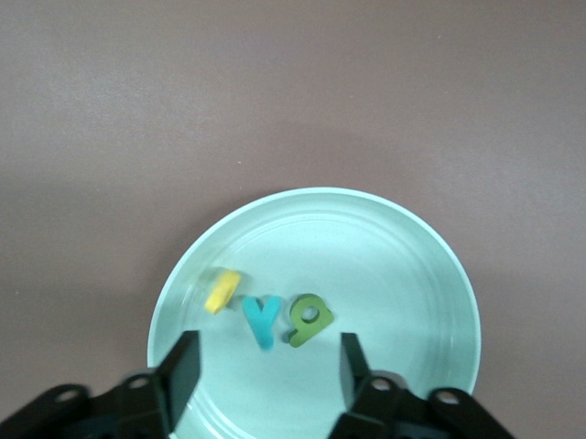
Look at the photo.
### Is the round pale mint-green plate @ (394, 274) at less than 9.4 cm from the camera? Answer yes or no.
No

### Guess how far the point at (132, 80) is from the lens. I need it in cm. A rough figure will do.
21 cm

